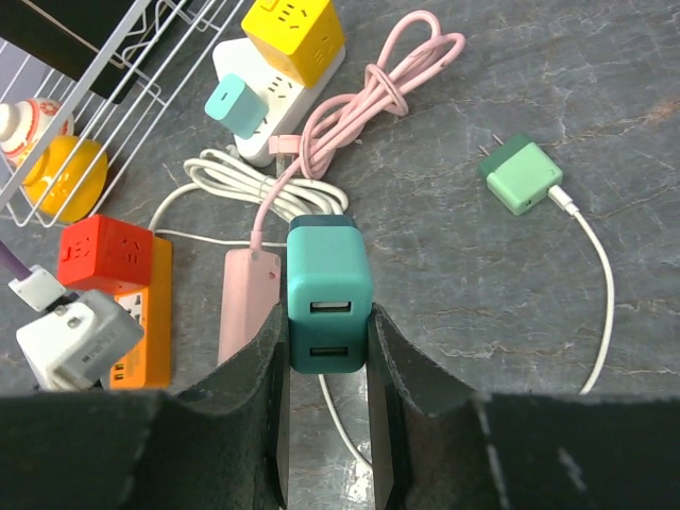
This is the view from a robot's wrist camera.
Before I pick it up, is the teal charger at pixel (x=329, y=271) wider than 2 in?
a) Yes
b) No
b) No

which is nearer, the orange power strip at pixel (x=145, y=367) or the light green plug at pixel (x=517, y=172)
a) the light green plug
b) the orange power strip
a) the light green plug

Jaw opening for the light green plug at pixel (x=517, y=172)?
a) 1.6 in
b) 4.1 in
c) 1.0 in
d) 2.6 in
a) 1.6 in

Determine the length of the teal charger at pixel (x=329, y=271).
a) 2.1 in
b) 1.1 in
a) 2.1 in

At what distance from the camera does the red cube adapter at pixel (x=104, y=252) appear?
a) 14.6 in
b) 7.2 in
a) 14.6 in

Need the farther of the teal charger at pixel (x=329, y=271) and the yellow bowl at pixel (x=38, y=180) from the camera.
a) the teal charger
b) the yellow bowl
b) the yellow bowl

What's the straight distance from the red cube adapter at pixel (x=104, y=252) over to the light green plug at pixel (x=517, y=172)?
a) 13.8 in
b) 27.9 in
c) 56.2 in
d) 113.2 in
a) 13.8 in

